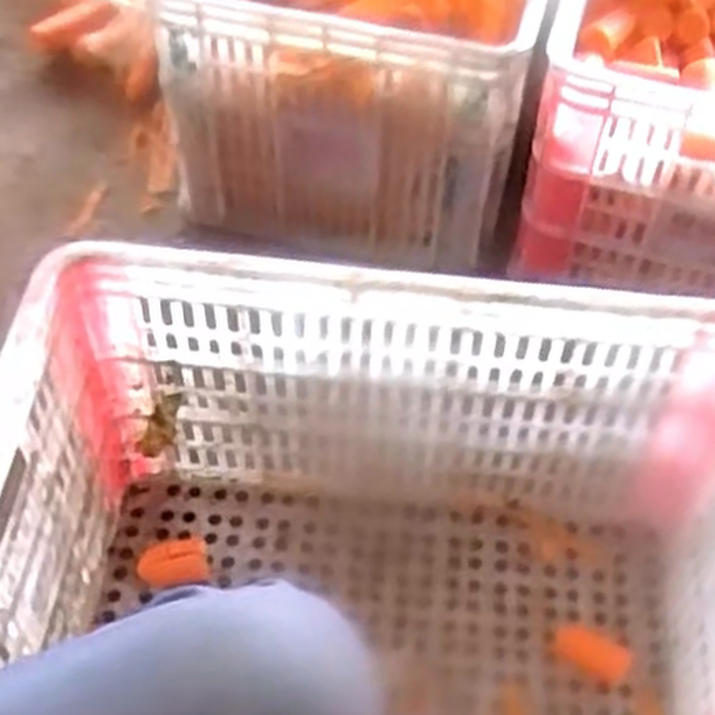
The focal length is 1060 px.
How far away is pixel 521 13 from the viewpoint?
3.219 feet

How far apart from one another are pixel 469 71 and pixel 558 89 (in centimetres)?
8.1

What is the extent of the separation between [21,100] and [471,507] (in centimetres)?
77.3

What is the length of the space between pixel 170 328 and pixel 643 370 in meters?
0.354

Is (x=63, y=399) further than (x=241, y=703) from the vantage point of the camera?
Yes

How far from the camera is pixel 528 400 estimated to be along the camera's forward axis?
2.697 ft

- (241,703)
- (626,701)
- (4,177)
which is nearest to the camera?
(241,703)

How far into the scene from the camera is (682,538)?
84.7 centimetres

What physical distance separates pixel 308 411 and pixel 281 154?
0.362 m

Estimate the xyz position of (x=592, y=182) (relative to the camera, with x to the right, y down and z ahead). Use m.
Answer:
(0.215, -0.160, 0.965)

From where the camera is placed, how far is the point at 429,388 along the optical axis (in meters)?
0.817

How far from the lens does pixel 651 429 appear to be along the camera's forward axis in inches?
32.97

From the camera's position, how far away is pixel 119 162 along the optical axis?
1234 mm

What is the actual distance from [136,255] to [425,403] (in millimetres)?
252

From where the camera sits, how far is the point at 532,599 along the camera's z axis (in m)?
0.894

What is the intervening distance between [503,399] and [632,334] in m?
0.120

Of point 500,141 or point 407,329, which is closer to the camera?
point 407,329

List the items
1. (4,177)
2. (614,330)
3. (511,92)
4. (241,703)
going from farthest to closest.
1. (4,177)
2. (511,92)
3. (614,330)
4. (241,703)

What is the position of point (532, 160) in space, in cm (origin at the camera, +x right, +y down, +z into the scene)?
(16.0, -18.0, 96.7)

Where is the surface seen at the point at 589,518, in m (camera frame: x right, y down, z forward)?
(0.203, 0.140, 0.919)

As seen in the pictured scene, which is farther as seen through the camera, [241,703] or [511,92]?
[511,92]

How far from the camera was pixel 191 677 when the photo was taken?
15.05 inches

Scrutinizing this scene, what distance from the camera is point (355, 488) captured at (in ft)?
3.200
